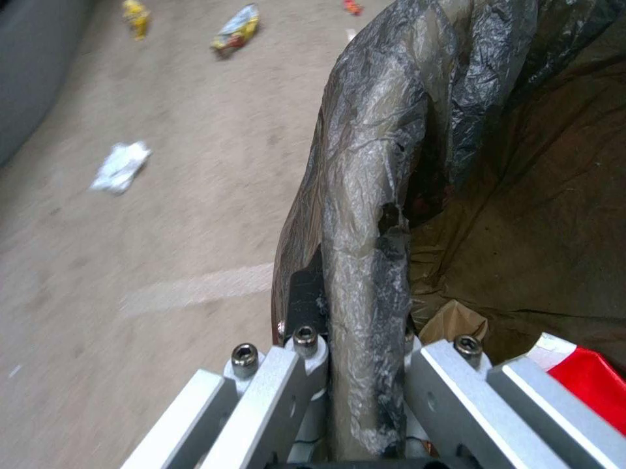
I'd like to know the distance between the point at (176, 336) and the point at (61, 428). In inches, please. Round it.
7in
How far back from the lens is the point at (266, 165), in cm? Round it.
70cm
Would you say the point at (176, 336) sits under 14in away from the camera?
Nope
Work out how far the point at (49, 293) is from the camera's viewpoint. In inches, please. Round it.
23in
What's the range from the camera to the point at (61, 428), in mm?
481mm
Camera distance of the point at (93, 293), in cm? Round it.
58cm
